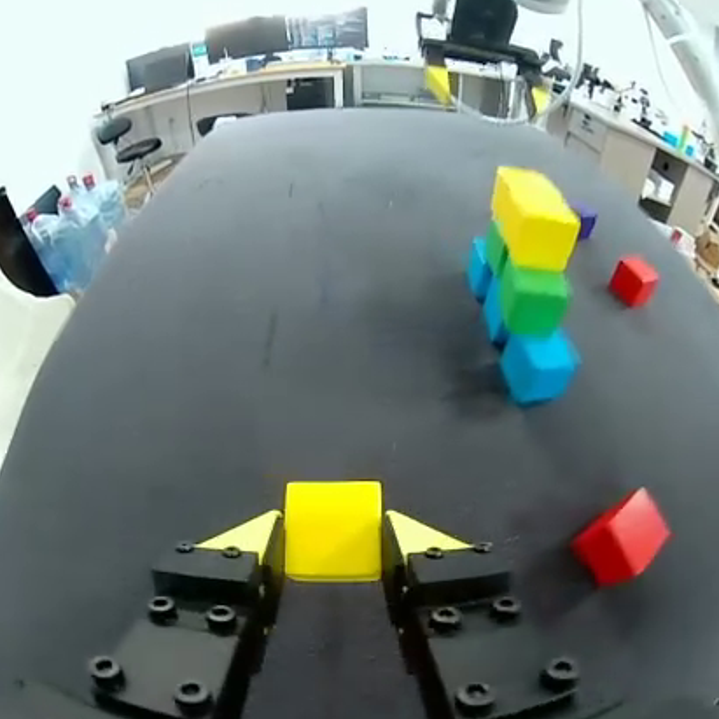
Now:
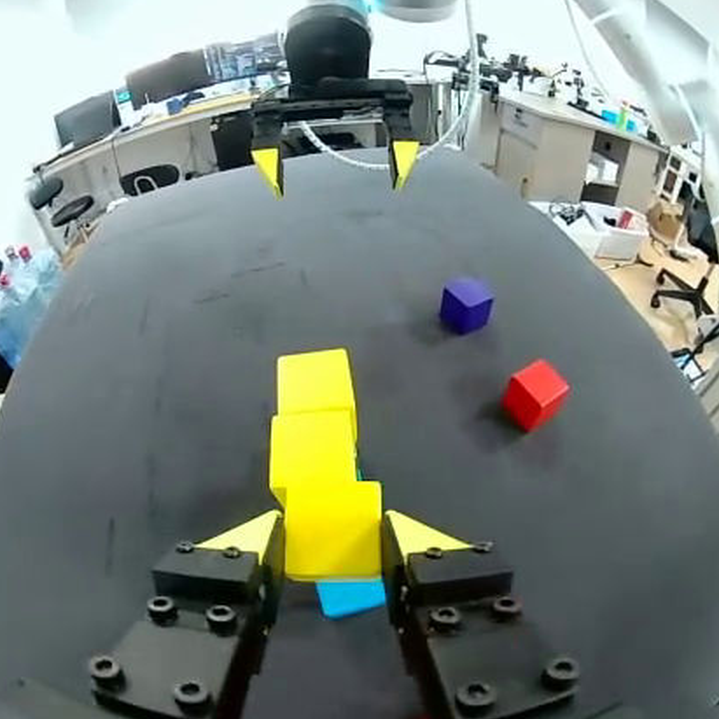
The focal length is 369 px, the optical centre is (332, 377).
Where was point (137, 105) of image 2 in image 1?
[213, 59]
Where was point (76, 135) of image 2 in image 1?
[147, 81]
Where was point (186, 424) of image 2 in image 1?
[354, 252]
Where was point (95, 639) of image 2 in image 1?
[234, 433]
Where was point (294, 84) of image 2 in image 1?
[453, 34]
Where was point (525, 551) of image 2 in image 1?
[644, 382]
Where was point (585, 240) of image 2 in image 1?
hidden
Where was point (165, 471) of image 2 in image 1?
[337, 281]
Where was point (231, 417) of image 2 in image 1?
[400, 251]
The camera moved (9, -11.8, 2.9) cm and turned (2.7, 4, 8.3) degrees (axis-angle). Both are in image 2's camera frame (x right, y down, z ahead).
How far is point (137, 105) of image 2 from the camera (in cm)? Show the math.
Match in image 1: (213, 59)
Lens distortion: too large to triangulate
Estimated depth ≈ 184.1 cm
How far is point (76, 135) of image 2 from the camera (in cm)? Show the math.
Match in image 1: (147, 81)
Lens distortion: too large to triangulate
Estimated depth ≈ 186.7 cm
